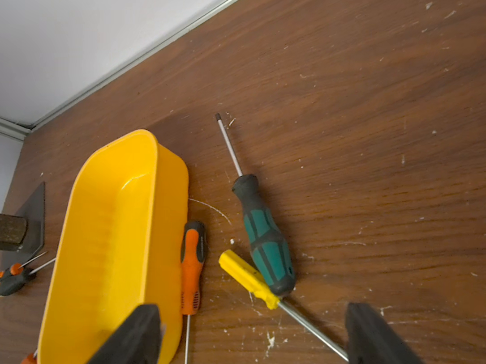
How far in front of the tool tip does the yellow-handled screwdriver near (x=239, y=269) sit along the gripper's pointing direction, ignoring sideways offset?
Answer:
~14.1 centimeters.
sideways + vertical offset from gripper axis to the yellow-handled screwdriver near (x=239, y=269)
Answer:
0.2 centimeters left, 12.8 centimeters down.
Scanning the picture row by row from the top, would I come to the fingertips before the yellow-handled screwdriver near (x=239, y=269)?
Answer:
No.
